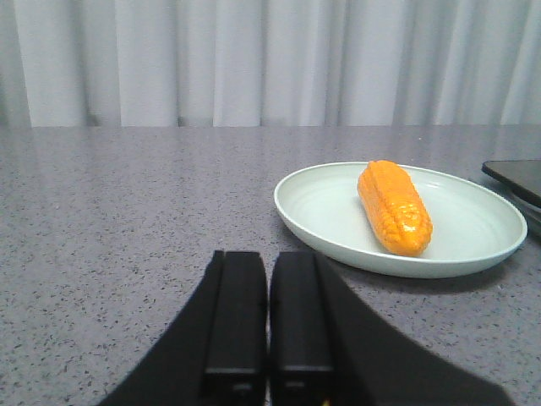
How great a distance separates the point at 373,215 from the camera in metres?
0.327

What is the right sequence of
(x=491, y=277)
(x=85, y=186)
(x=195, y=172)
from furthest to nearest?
1. (x=195, y=172)
2. (x=85, y=186)
3. (x=491, y=277)

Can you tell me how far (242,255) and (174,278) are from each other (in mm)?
186

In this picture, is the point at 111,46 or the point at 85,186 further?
the point at 111,46

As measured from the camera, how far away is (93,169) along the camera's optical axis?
0.489 metres

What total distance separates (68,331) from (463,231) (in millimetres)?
302

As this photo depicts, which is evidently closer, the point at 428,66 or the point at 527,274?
the point at 527,274

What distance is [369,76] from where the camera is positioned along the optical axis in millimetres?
704

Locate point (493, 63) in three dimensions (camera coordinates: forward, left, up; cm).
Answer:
(72.1, -38.3, 20.7)

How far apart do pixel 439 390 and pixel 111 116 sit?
72.2 centimetres

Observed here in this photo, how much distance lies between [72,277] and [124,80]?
0.446 meters

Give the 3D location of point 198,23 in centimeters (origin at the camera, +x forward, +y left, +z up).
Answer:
(65.4, 11.4, 25.2)

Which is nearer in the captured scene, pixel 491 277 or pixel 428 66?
pixel 491 277

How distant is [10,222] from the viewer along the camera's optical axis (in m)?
0.358

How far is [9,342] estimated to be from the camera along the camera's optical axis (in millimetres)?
225

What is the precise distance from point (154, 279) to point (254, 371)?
22.7cm

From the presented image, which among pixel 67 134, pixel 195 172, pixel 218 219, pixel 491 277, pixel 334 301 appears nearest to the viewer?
pixel 334 301

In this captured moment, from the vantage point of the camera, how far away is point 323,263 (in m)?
0.108

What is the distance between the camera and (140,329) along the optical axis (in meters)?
0.235

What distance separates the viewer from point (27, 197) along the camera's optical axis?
40.9 cm

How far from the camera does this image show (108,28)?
64.5 centimetres

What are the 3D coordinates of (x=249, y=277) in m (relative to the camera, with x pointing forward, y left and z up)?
(0.100, 0.005, -0.023)

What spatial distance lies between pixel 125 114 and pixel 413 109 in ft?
1.650
